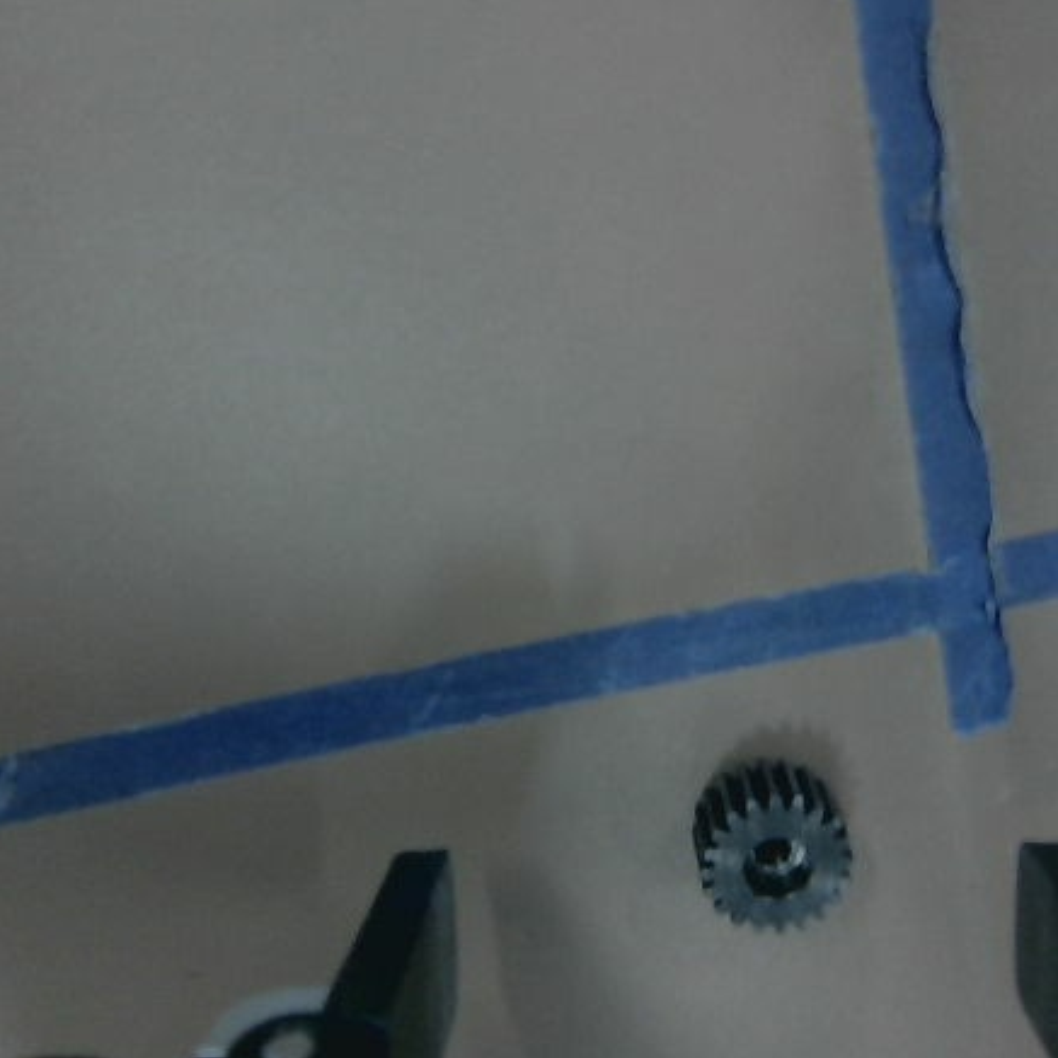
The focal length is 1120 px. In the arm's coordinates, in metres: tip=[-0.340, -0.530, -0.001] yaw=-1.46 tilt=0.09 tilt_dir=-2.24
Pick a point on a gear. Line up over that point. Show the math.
Gear: pixel (773, 855)
Spot straight below the gripper: (730, 888)
Gap right in the image: about 0.006 m
Gap up in the image: about 0.003 m
Image right, in the arm's axes = (cos(yaw), sin(yaw)) = (cos(-1.46), sin(-1.46)) = (0.111, -0.994)
Image up, in the arm's axes = (-sin(yaw), cos(yaw)) = (0.994, 0.111)
Move = gap right * image right + gap up * image up = 0.006 * (0.111, -0.994) + 0.003 * (0.994, 0.111) = (0.004, -0.006) m
New position = tip + move = (-0.340, -0.530) + (0.004, -0.006) = (-0.336, -0.536) m
Length of the move = sqrt(0.004^2 + (-0.006)^2) = 0.007 m
Already lined up (within 0.02 m)? 0.007 < 0.02, so yes
